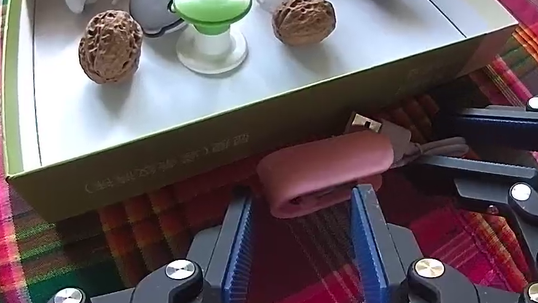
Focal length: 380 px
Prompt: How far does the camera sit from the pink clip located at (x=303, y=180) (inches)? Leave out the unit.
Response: 4.8

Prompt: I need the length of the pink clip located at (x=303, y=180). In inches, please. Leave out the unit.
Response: 1.9

